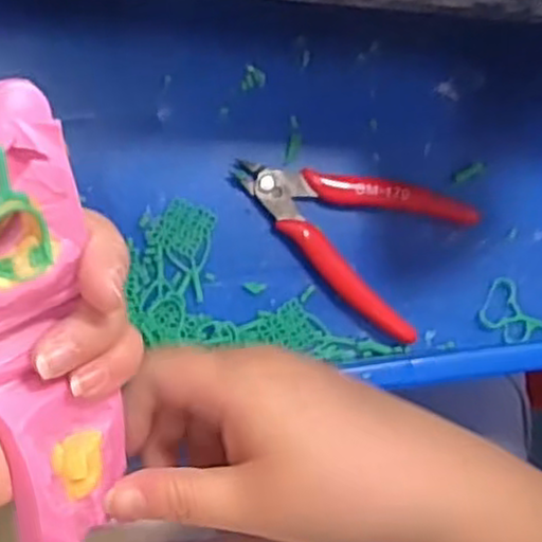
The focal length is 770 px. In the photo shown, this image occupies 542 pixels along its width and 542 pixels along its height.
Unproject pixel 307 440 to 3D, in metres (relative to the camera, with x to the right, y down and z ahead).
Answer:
(0.012, 0.056, 0.248)

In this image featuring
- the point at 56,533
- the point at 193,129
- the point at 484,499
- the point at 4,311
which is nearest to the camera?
the point at 4,311

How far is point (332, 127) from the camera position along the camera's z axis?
1.339ft

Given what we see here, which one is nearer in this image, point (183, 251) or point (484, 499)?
point (484, 499)

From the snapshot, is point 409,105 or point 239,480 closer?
point 239,480

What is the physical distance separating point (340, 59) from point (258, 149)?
0.06 meters

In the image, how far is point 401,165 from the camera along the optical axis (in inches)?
16.40

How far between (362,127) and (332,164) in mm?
25

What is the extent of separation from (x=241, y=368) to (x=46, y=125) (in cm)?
10.3

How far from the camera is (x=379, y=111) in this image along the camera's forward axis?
0.41 meters

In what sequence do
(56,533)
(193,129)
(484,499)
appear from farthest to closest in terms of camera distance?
(193,129), (484,499), (56,533)

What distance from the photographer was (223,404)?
257mm

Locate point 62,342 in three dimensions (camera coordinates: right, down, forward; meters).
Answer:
(-0.062, 0.021, 0.223)

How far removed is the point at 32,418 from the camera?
0.731 feet

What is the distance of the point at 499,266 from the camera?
1.397 ft

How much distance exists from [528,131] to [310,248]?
0.416 ft

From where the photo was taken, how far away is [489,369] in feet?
1.13

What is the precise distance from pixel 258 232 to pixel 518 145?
0.462ft

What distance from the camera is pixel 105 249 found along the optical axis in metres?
0.22

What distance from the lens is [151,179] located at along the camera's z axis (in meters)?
0.39

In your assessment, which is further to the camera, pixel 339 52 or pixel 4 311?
pixel 339 52

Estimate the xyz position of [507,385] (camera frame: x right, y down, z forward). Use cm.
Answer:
(14.7, 7.4, 49.8)

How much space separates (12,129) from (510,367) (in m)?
0.24
